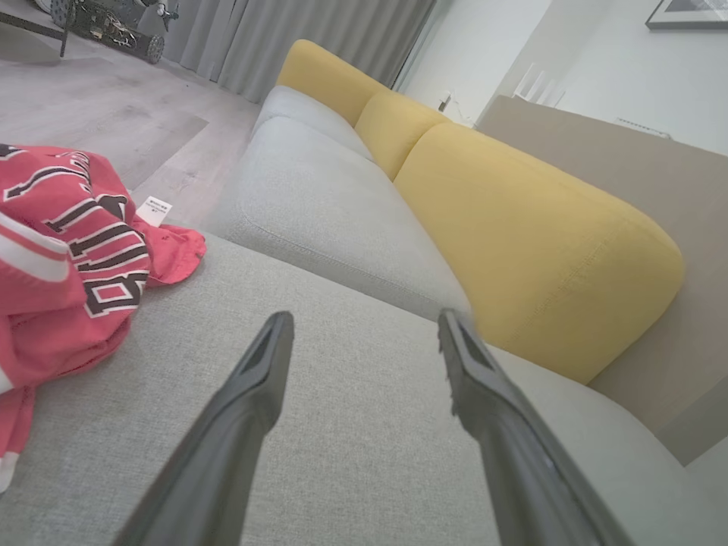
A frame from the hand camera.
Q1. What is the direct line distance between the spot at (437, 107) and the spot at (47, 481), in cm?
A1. 260.1 cm.

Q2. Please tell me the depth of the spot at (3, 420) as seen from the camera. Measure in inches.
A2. 6.8 in.

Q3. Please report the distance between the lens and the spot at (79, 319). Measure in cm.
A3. 20.2 cm.

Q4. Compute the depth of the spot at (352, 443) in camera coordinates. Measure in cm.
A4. 27.7 cm.

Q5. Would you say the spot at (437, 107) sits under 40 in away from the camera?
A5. No.

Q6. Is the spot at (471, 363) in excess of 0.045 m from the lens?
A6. Yes.

